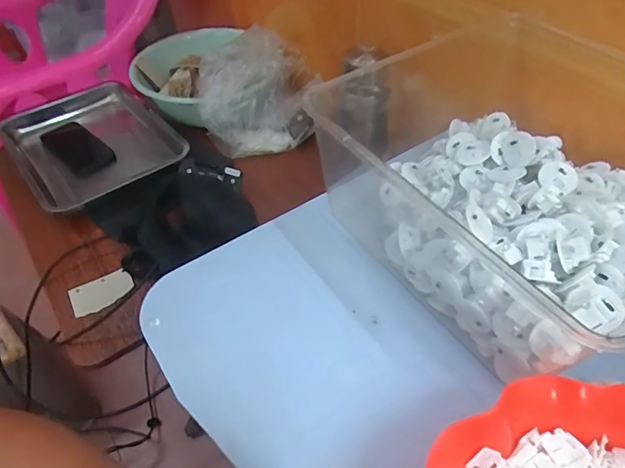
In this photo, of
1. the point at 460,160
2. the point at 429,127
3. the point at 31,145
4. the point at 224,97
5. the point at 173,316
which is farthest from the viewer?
the point at 31,145

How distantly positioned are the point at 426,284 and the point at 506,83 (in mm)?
321

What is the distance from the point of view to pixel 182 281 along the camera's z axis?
438mm

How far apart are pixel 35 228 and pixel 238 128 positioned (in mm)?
397

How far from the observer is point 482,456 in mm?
292

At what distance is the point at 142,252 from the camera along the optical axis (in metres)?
0.65

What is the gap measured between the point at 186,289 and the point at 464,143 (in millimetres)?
318

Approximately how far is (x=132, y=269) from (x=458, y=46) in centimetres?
53.6

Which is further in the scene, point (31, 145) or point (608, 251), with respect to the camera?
point (31, 145)

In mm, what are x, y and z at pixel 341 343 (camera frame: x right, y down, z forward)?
(26, 97, 401)

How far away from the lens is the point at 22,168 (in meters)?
0.82

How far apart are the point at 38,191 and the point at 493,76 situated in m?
0.76

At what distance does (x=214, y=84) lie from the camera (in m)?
0.79

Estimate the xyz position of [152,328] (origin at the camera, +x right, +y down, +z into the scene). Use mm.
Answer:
(-143, 84, 406)

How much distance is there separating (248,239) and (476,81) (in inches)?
14.02

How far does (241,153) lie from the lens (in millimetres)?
858

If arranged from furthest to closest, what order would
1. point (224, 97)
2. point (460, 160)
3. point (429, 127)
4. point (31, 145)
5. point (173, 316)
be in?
point (31, 145) → point (224, 97) → point (429, 127) → point (460, 160) → point (173, 316)

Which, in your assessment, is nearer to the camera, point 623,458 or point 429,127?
point 623,458

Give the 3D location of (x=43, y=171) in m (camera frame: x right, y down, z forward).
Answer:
(-0.499, -0.117, 0.842)

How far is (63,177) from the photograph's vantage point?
824 mm

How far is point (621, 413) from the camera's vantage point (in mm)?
304

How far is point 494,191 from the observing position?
0.39m

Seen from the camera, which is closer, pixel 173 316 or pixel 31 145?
pixel 173 316
